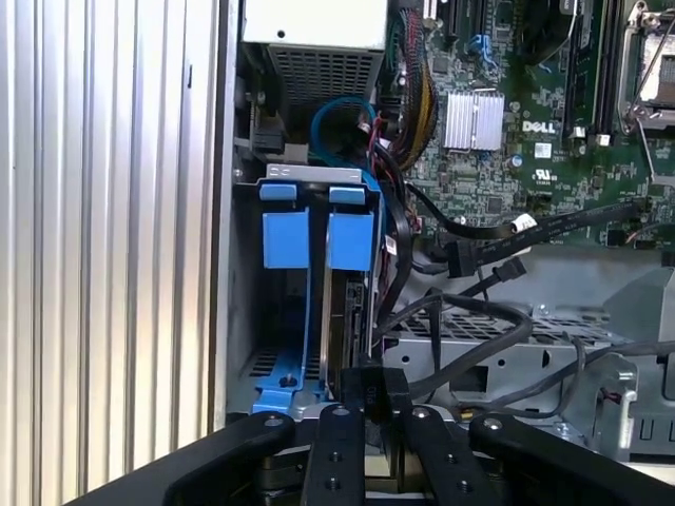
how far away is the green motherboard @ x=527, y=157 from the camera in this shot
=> 0.330 m.
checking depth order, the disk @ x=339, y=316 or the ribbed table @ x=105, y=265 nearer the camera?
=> The disk.
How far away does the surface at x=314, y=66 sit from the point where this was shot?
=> 0.201 m.
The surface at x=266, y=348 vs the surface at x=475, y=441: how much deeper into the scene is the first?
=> 0.198 m.
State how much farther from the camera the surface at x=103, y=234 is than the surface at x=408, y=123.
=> 0.086 m.
